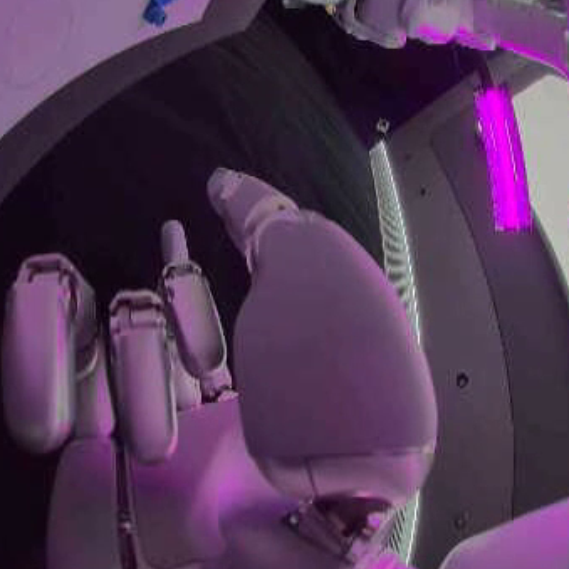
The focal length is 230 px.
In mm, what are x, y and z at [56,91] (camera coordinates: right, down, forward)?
(-198, -141, 102)

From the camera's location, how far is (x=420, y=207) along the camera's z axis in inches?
73.46

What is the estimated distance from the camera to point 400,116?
8.246 feet

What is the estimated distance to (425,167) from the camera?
6.494 ft

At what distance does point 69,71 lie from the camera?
10.3 cm

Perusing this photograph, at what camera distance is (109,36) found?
123mm

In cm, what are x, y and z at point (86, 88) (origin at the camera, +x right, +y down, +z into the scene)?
(-20.5, -17.2, 14.3)

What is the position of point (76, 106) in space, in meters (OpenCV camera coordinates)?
(-0.220, -0.158, 0.145)

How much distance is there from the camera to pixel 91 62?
0.124 meters

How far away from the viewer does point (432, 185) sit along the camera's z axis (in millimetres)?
1830

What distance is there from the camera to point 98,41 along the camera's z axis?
11.2 centimetres

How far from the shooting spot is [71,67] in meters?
0.103
